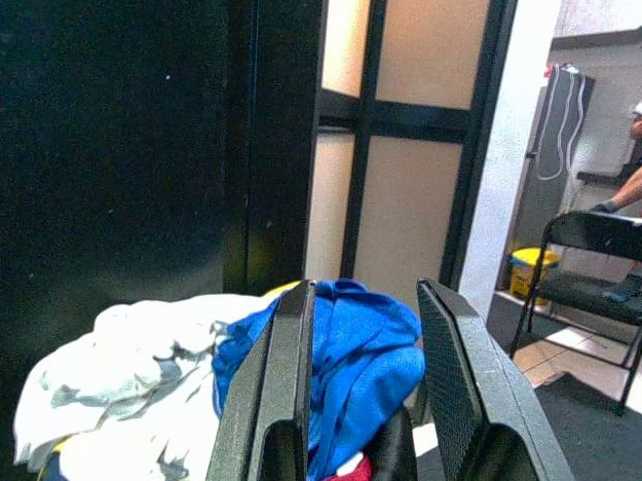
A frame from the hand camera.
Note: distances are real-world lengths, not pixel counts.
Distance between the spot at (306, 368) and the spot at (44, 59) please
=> 0.430 m
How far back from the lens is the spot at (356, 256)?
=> 1.178 m
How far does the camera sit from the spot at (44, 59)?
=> 0.375 m
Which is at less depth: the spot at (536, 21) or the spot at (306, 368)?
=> the spot at (306, 368)
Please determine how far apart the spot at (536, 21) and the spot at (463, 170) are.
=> 0.446 m
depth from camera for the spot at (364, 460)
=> 0.336 m
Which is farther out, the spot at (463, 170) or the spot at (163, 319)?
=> the spot at (463, 170)
